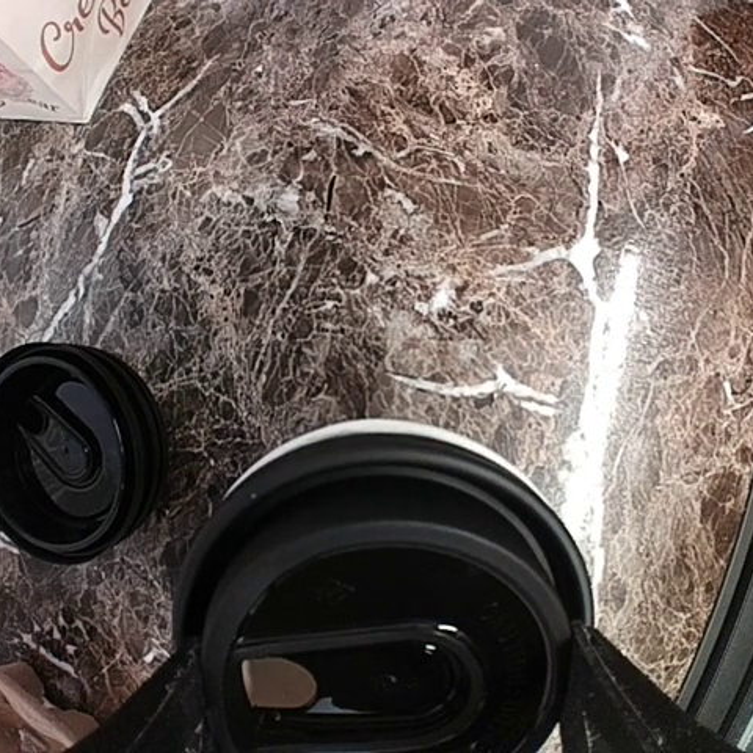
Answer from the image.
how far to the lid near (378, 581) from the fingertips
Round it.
Close to 2 cm.
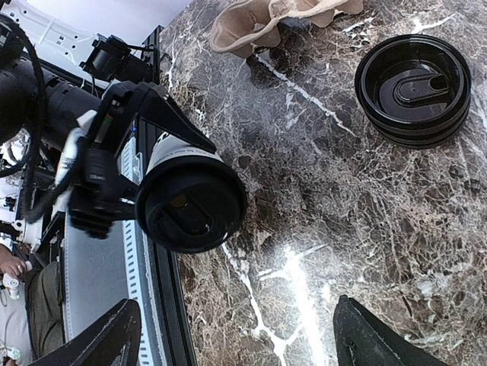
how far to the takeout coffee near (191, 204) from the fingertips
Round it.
Close to 10 cm.
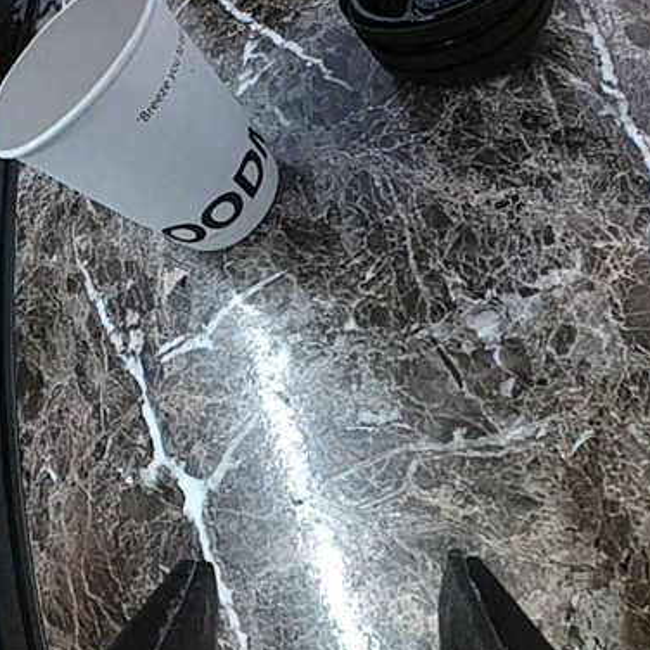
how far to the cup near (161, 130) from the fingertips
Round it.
Close to 16 cm.
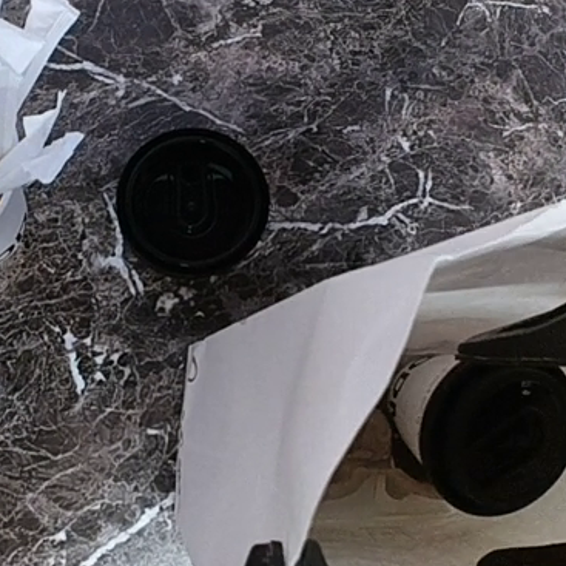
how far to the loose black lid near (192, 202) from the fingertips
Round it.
Close to 25 cm.
